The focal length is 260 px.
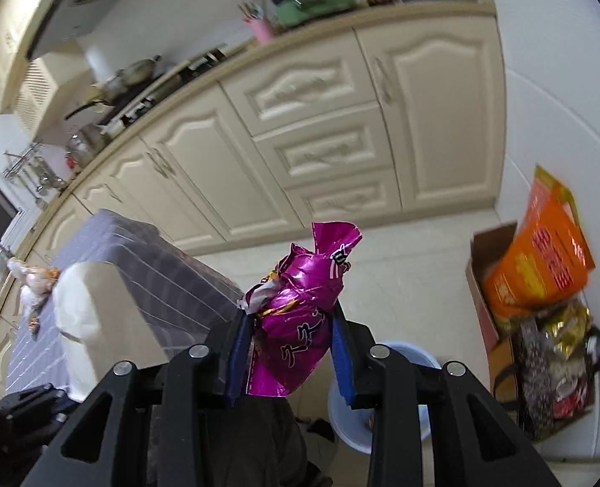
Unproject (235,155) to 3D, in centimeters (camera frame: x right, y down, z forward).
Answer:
(-21.9, -30.2, 82.9)

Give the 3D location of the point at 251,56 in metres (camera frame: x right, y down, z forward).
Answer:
(-0.126, -0.502, 0.556)

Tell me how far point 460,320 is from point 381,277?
33.3cm

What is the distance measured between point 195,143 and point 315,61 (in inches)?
19.43

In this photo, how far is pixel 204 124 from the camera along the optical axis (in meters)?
0.741

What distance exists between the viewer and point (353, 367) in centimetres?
7.4

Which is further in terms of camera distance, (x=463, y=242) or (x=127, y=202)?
(x=127, y=202)

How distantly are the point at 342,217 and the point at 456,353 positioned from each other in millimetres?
659

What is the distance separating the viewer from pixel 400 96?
0.595 meters

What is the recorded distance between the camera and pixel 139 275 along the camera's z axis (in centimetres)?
29.6

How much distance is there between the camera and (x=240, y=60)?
1.851 feet

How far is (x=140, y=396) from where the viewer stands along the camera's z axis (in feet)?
0.198

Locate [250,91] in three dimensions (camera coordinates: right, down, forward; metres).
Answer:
(-0.139, -0.437, 0.643)

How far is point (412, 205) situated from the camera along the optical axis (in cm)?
90.6

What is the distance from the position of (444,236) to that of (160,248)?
942 millimetres

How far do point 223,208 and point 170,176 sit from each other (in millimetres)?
264

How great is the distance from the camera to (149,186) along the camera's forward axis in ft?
3.228

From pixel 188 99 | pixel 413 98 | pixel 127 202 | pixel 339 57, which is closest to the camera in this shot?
pixel 339 57

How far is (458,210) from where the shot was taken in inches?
35.52

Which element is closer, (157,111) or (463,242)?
(157,111)

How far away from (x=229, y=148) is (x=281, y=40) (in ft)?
1.338

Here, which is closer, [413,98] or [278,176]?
[413,98]

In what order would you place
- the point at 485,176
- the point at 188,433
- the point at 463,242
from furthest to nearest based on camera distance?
the point at 463,242 > the point at 485,176 > the point at 188,433
